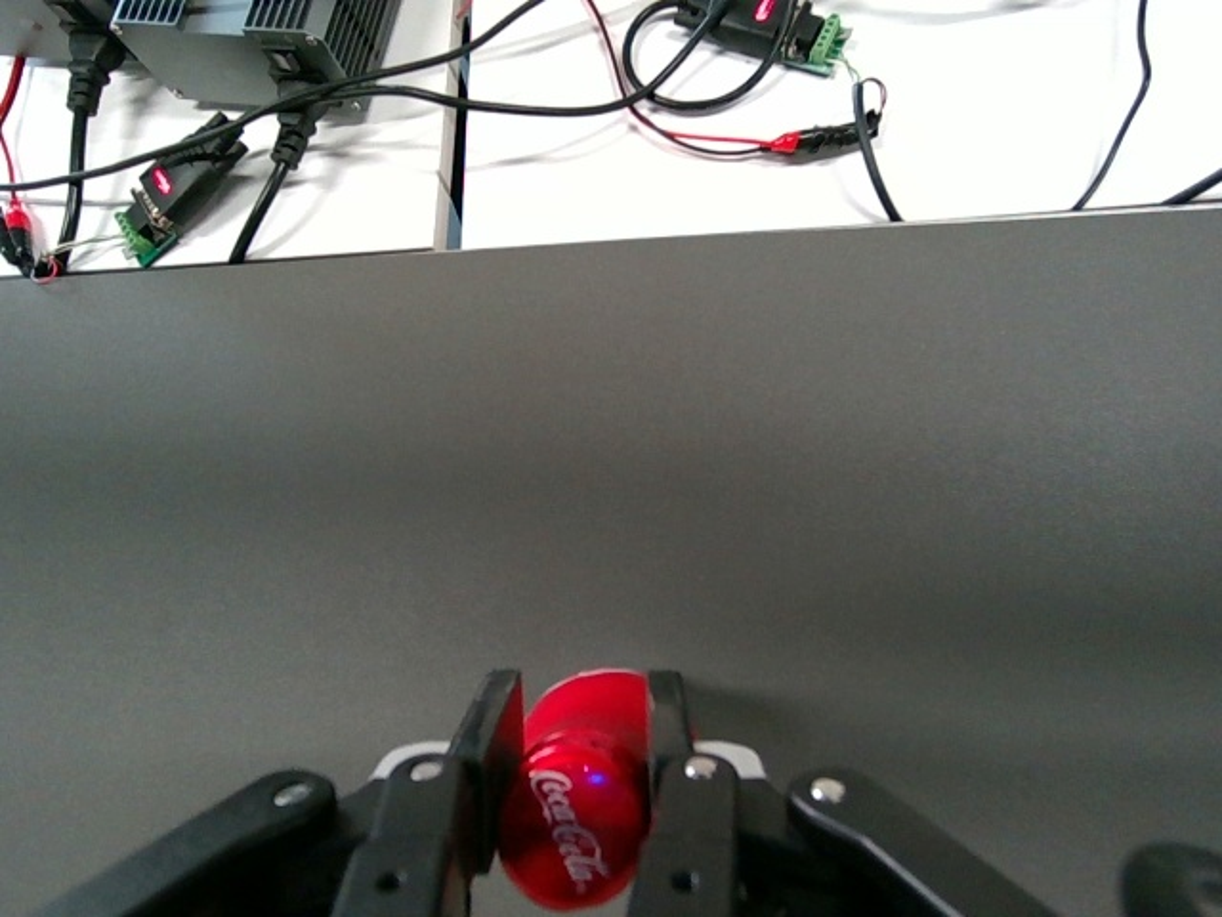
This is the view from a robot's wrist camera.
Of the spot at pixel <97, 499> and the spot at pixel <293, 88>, the spot at pixel <293, 88> is higher.
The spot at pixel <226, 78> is 2 cm above the table.
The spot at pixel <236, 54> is 4 cm above the table.
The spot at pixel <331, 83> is 3 cm above the table.
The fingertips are 15 cm off the table.
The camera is 31 cm above the table.
